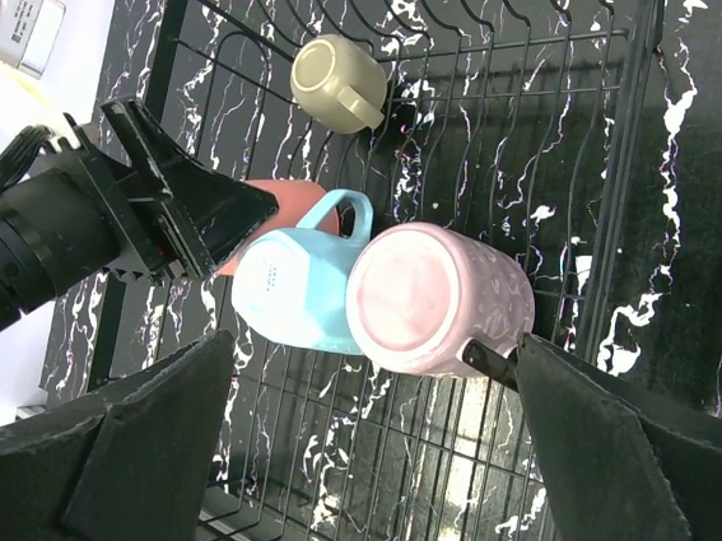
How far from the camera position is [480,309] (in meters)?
0.25

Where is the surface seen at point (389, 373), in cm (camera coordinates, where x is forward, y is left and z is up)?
(39.0, -2.2, -8.1)

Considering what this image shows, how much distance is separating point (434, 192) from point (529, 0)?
156mm

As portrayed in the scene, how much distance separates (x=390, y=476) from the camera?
1.239 feet

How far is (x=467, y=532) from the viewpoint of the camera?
33.9 cm

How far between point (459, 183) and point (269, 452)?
0.944 feet

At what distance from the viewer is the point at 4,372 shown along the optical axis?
0.69 meters

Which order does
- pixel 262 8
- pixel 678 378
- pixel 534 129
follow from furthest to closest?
1. pixel 262 8
2. pixel 534 129
3. pixel 678 378

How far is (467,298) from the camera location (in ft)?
0.81

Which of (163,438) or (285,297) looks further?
(285,297)

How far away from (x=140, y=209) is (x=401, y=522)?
28.4 centimetres

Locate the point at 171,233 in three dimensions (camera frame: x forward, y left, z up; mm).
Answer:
(269, 101, 20)

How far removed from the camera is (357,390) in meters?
0.41

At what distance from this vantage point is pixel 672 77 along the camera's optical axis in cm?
30.5

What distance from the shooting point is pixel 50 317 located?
0.71m

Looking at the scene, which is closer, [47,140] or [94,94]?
[47,140]

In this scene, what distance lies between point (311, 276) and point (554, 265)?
16.5 cm

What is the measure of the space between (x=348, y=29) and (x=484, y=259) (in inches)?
11.92

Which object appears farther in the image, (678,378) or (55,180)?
(678,378)

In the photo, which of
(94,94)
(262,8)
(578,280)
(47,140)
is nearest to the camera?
(47,140)

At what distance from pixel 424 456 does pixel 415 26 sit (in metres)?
0.35

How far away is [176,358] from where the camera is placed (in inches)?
4.72

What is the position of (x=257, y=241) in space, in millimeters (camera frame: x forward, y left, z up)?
(301, 61, 17)
